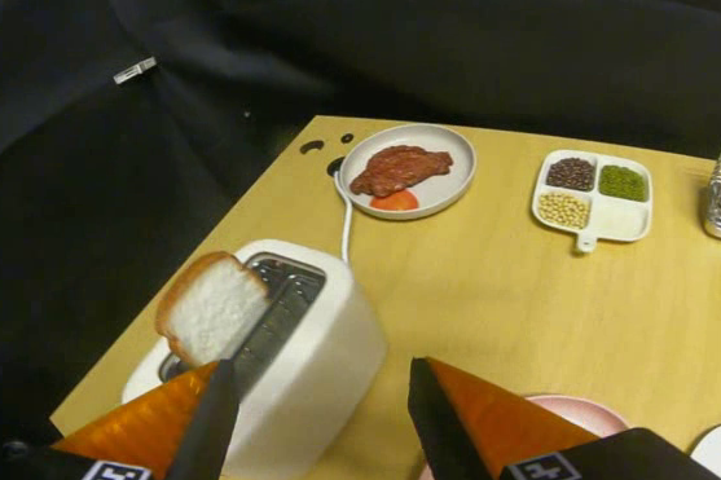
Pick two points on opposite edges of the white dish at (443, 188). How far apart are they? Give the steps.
True span: about 20.1 cm
Edges: (339, 172), (474, 172)
Span in pixels = 474 - 339 = 135 px
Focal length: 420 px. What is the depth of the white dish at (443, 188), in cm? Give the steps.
Depth = focal length * true span / span in pixels = 420 * 20.1 / 135 = 62.5 cm
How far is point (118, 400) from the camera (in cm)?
44.7
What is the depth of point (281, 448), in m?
0.270
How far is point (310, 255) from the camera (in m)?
0.331
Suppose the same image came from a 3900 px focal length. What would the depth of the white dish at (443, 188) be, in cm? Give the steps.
Depth = focal length * true span / span in pixels = 3900 * 20.1 / 135 = 580.7 cm
